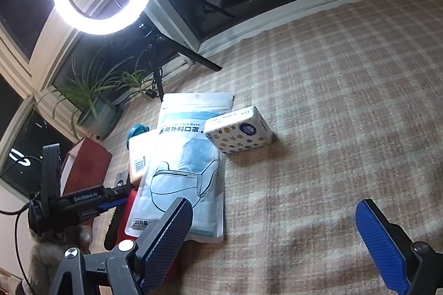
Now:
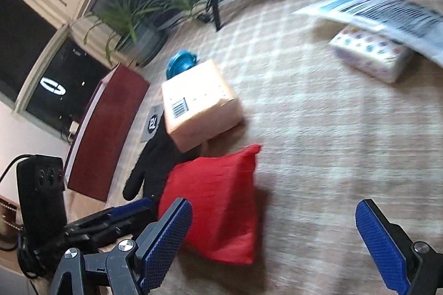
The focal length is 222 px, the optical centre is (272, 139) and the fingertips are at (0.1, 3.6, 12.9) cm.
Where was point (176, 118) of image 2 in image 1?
[137, 172]
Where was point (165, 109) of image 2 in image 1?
[130, 166]
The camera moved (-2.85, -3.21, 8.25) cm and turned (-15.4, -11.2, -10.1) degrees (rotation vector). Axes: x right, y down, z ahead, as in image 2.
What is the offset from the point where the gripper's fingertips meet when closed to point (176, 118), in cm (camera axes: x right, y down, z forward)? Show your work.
Same point in image 1: (137, 172)
Lens distortion: too large to triangulate
Estimated depth ≈ 22.6 cm
Right of the camera ≈ -10.6 cm
Down from the camera ≈ -2.2 cm
Offset = (right, down, depth) − fingertips = (-10.6, -2.2, 22.6) − (0.1, 3.6, 12.9) = (-10.7, -5.8, 9.7) cm
Between the fingers? no
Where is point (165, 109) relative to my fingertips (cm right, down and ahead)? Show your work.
Same point in image 1: (130, 166)
Lens distortion: too large to triangulate
Estimated depth ≈ 24.3 cm
Right of the camera ≈ -13.0 cm
Down from the camera ≈ -3.5 cm
Offset = (right, down, depth) − fingertips = (-13.0, -3.5, 24.3) − (0.1, 3.6, 12.9) = (-13.1, -7.1, 11.4) cm
Between the fingers? no
